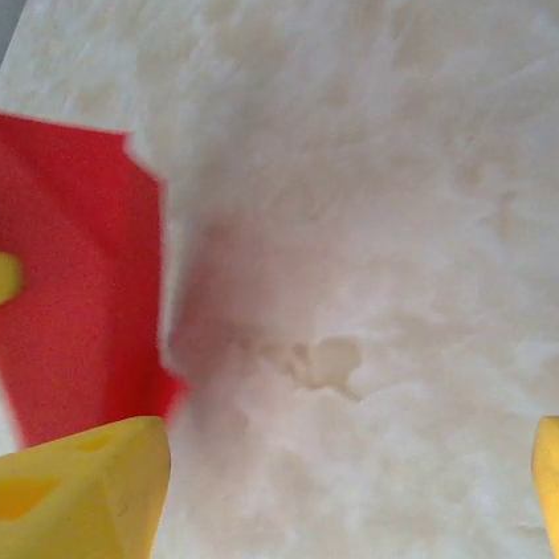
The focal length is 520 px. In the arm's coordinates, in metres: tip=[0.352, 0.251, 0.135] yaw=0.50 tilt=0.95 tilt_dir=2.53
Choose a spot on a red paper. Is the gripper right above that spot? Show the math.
Red paper: at (52, 195)
Going straight down, the gripper lands at: (529, 442)
Gap right in the picture ≈ -0.152 m
Gap up in the picture ≈ 0.095 m
Picture right, in the arm's axes = (cos(yaw), sin(yaw)) = (cos(0.50), sin(0.50)) = (0.878, 0.479)
Picture up, in the arm's axes = (-sin(yaw), cos(yaw)) = (-0.479, 0.878)
Move = gap right × picture right + gap up × picture up = -0.152 × (0.878, 0.479) + 0.095 × (-0.479, 0.878) = (-0.179, 0.011) m
Goal = tip + move = (0.352, 0.251) + (-0.179, 0.011) = (0.173, 0.262) m
Distance to move = √((-0.179)² + 0.011²) = 0.179 m
Lined up (within 0.02 m)? 0.179 ≥ 0.02, so no
